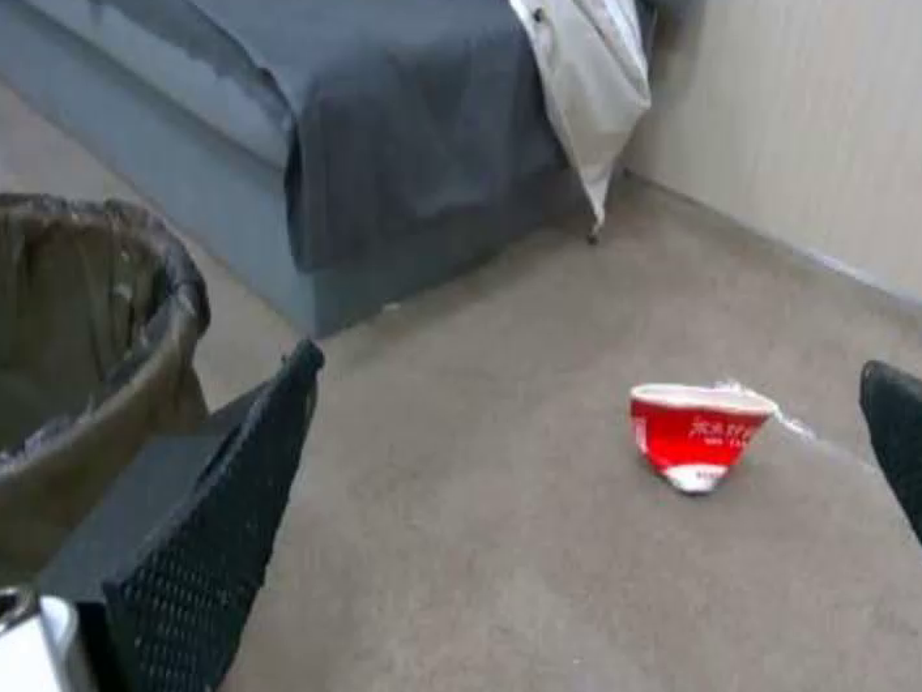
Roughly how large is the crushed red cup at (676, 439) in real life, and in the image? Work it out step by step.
Physical size ≈ 13.1 cm
Edge pixels: (635, 439), (751, 439)
Apparent size = 751 − 635 = 116 px
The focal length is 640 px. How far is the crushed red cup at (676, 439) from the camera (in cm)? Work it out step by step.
Depth = focal length × physical size / apparent size = 640 × 13.1 / 116 = 72.3 cm
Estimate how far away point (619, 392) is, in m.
0.824
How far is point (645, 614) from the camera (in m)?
0.593
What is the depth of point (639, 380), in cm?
84.8
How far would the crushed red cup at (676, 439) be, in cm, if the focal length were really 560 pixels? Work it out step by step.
Depth = focal length × physical size / apparent size = 560 × 13.1 / 116 = 63.2 cm
